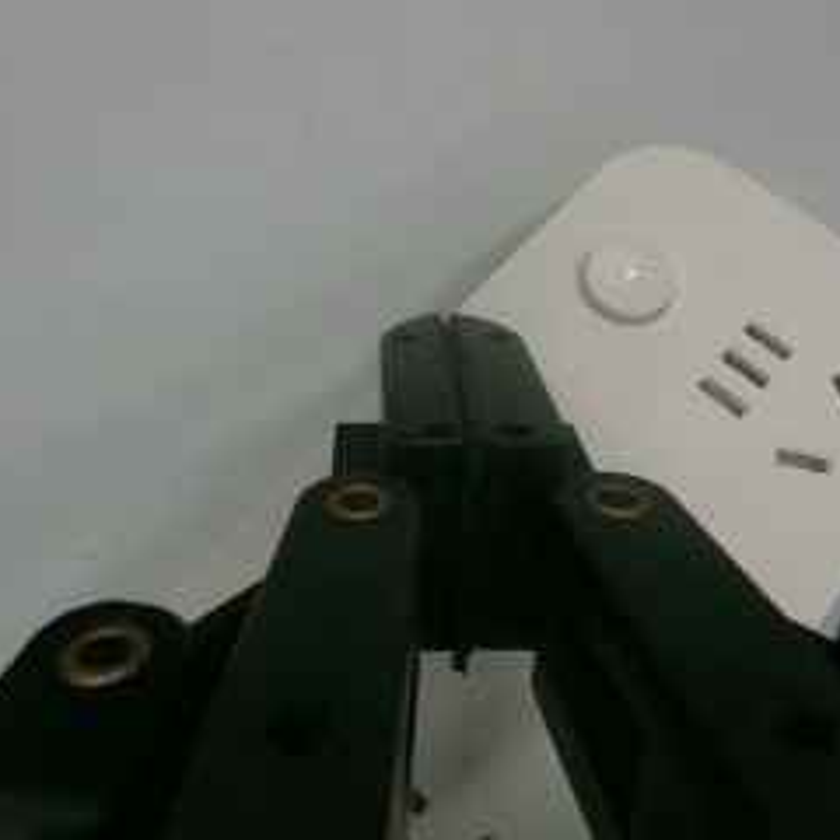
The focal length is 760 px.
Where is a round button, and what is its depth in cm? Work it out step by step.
Pixel: (628, 278)
Edge pixels: (586, 281), (673, 281)
Size in pixels = 673 − 586 = 87 px
True size ≈ 1.4 cm
Distance = focal length × true size ÷ size in pixels = 760 × 1.4 ÷ 87 = 12.2 cm
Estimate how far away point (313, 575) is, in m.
0.065
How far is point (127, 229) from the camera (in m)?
0.159
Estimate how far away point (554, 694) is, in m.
0.079
